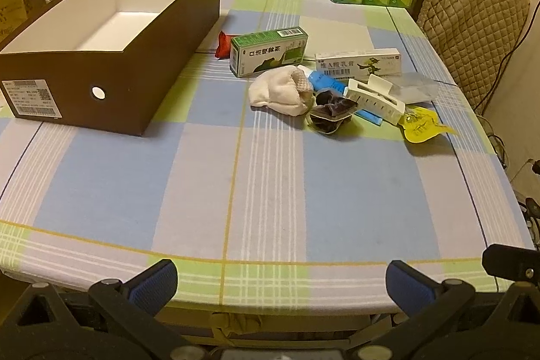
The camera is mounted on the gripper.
Prompt: From the camera's point of view, does the yellow sachet need to move closer or farther to get to the empty brown box at column 127, row 55?
Response: closer

Prompt: Direction in the image for moving the dark scrunchie to the empty brown box at column 127, row 55? Answer up or down.
Response: up

Prompt: Without touching the camera, which way should the white carton at column 358, row 63 be moved sideways so that it's centred horizontally in the frame?
Response: left

Prompt: Locate the empty brown box at column 127, row 55 first; is the green carton at column 266, row 50 on its left or right side in the image?
Response: right

Prompt: The green carton at column 266, row 50: which way does the yellow sachet have to move to get there, right or left?
Response: left

